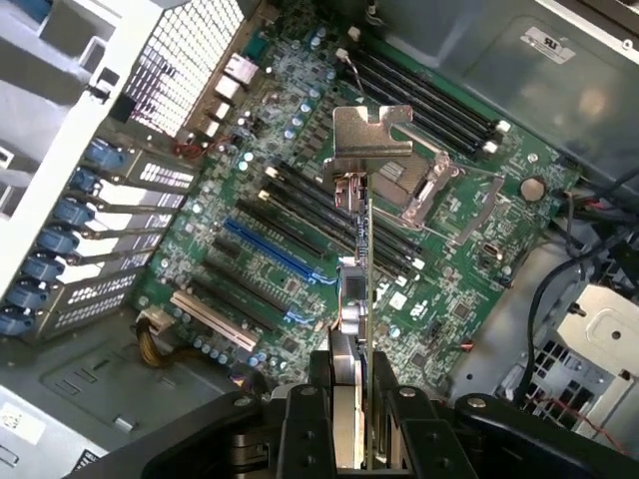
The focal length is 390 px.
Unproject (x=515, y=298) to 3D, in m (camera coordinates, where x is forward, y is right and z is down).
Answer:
(0.355, 0.179, 0.050)

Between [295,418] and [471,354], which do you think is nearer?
[295,418]

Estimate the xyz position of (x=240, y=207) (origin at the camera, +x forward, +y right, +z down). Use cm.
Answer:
(34.6, -6.9, -3.3)

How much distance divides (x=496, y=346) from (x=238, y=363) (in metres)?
0.24

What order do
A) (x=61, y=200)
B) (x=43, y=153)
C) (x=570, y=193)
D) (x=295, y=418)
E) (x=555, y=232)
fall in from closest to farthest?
1. (x=295, y=418)
2. (x=61, y=200)
3. (x=570, y=193)
4. (x=555, y=232)
5. (x=43, y=153)

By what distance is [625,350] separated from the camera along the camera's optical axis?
0.26 m

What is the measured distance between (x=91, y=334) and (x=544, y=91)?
38.4cm

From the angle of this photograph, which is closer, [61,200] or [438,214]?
[61,200]

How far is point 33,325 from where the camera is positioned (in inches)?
10.03

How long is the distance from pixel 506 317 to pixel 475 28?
243 millimetres

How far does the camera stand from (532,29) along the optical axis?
0.740ft

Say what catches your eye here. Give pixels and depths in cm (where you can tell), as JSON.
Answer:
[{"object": "gpu", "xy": [368, 253]}, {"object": "motherboard", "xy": [301, 159], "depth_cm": 34.9}]

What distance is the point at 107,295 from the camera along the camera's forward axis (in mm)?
321

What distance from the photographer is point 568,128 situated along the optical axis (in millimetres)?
297

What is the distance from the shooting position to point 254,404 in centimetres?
10.0

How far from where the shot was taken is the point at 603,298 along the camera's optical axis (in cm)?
26.1

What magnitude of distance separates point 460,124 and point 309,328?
223 mm

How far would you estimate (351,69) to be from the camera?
0.34 meters
